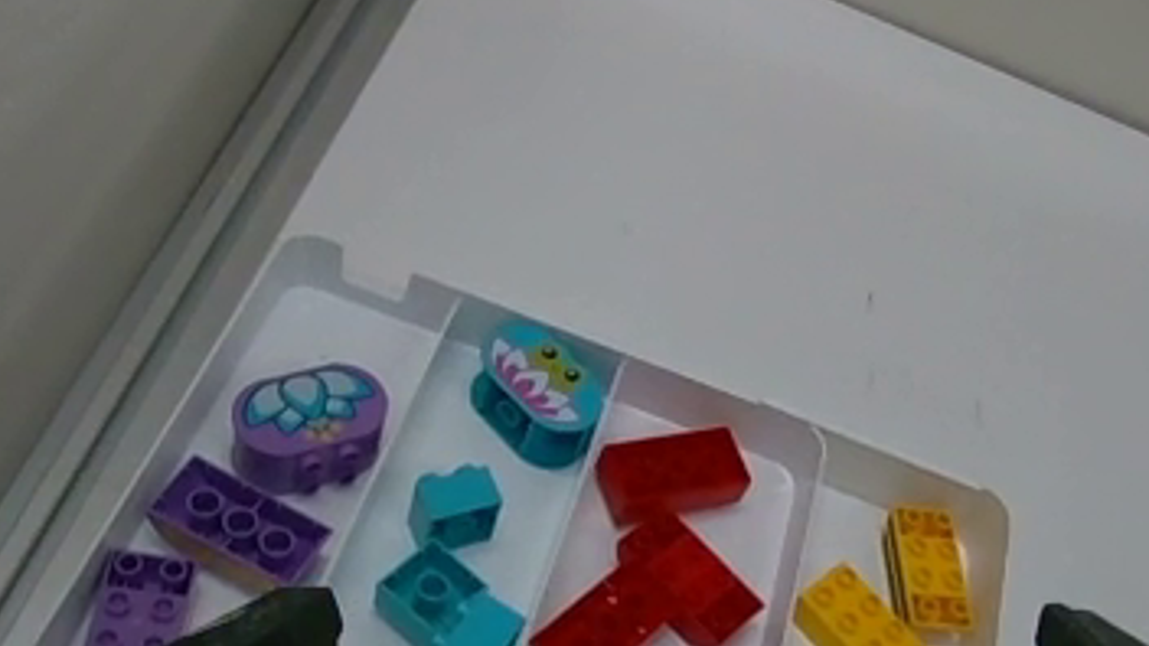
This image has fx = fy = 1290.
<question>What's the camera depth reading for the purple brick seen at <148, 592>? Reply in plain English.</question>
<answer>From the viewpoint of this photo, the purple brick seen at <148, 592> is 47.5 cm away.</answer>
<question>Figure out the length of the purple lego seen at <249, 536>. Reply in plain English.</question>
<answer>The longest side of the purple lego seen at <249, 536> is approximately 6.4 cm.</answer>
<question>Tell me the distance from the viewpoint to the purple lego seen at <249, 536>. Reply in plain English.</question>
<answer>From the look of it, the purple lego seen at <249, 536> is 49.5 cm from the camera.</answer>
